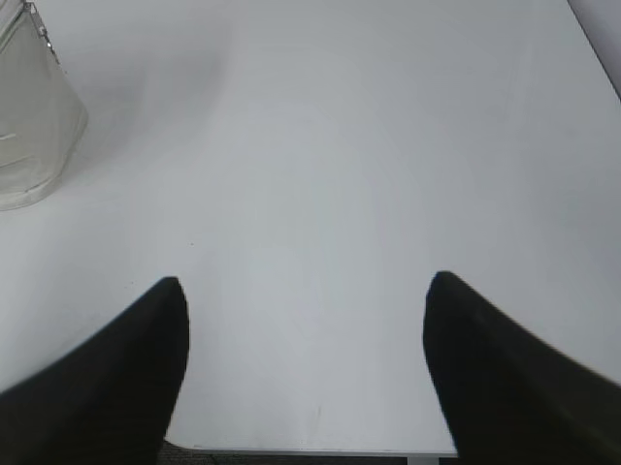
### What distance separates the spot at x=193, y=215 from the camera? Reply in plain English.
From where the picture was taken, the spot at x=193, y=215 is about 0.414 meters away.

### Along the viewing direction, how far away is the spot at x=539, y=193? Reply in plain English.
Measured from the camera, the spot at x=539, y=193 is 0.400 meters away.

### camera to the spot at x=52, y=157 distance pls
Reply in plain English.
From where the picture was taken, the spot at x=52, y=157 is about 0.417 meters away.

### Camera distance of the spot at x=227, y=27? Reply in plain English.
From where the picture was taken, the spot at x=227, y=27 is about 0.559 meters away.

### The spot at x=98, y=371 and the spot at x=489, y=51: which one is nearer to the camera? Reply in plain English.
Checking the spot at x=98, y=371 against the spot at x=489, y=51, the one with less depth is the spot at x=98, y=371.

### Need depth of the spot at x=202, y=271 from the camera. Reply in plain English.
The depth at the spot at x=202, y=271 is 0.382 meters.

